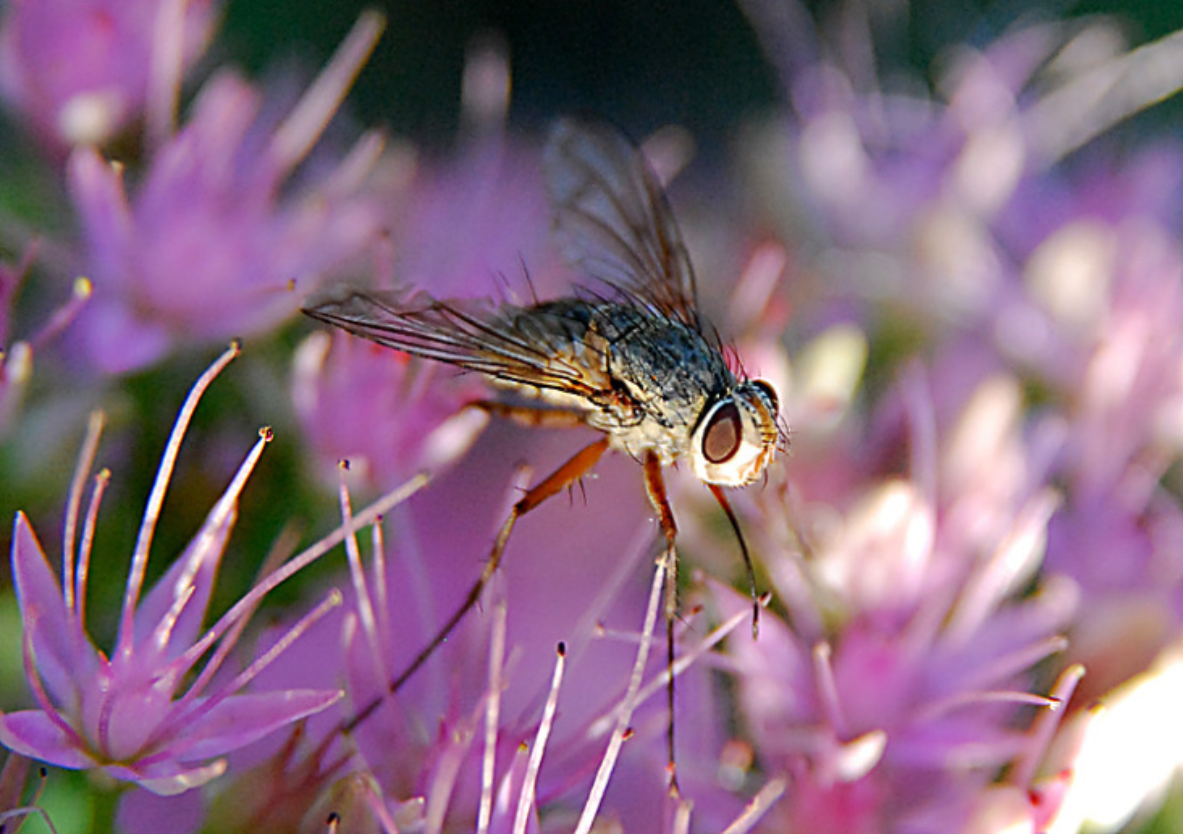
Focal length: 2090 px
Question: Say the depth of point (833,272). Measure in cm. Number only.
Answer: 6.8

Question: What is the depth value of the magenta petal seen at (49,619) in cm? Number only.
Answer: 4.6

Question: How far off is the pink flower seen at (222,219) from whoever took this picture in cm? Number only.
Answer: 5.7

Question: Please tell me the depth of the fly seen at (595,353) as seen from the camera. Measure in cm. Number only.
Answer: 5.3

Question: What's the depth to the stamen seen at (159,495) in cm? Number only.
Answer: 4.6

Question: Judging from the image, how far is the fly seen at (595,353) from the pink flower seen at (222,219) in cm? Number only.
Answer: 1.2

